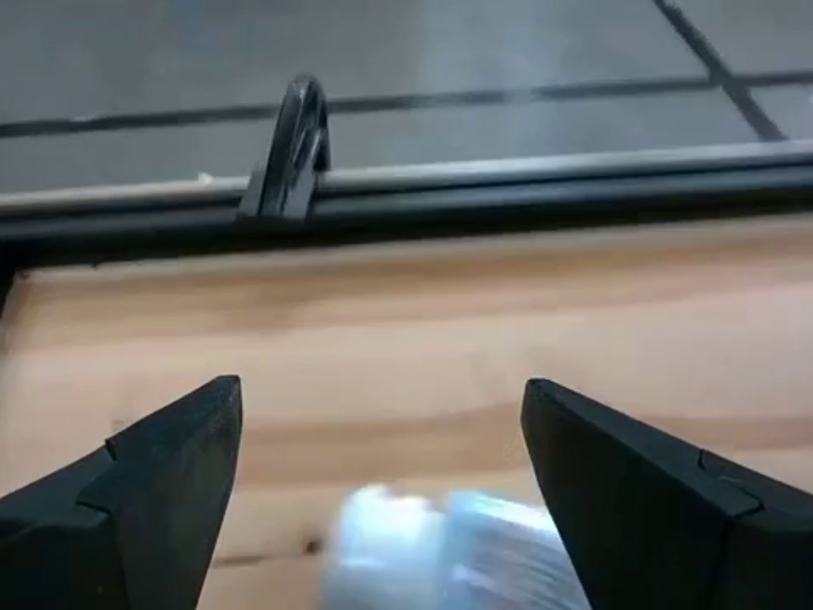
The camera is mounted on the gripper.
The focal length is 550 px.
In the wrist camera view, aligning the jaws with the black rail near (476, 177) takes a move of 0.04 meters right and 0.03 meters up.
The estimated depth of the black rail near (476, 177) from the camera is 0.22 meters.
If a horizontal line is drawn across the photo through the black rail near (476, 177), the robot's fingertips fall below it.
